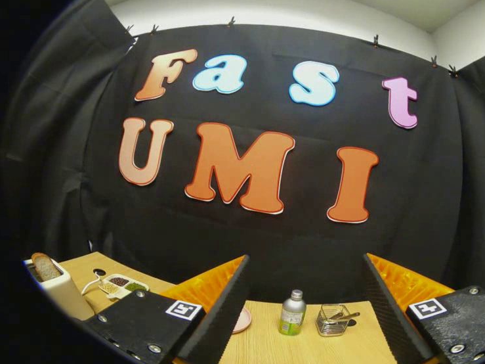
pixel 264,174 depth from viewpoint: 28.7 in
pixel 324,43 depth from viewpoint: 28.6 in
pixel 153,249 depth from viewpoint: 32.4 in
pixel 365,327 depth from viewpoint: 16.3 in
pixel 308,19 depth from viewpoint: 45.8 in
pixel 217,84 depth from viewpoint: 31.8 in
